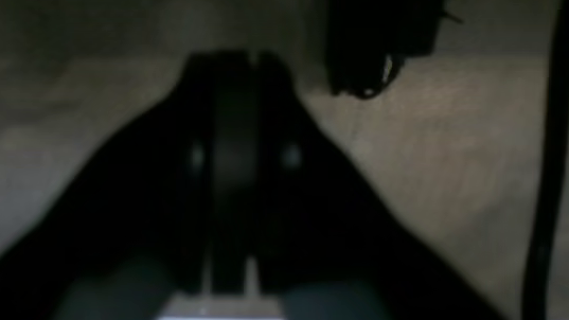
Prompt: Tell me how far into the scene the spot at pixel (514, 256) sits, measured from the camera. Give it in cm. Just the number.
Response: 105

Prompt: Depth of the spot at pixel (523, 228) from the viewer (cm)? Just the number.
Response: 100

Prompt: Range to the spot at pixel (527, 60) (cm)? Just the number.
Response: 79

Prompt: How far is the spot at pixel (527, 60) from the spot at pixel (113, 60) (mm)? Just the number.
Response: 546

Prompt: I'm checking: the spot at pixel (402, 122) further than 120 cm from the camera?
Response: No.

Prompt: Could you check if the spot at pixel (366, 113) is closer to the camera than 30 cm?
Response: No.

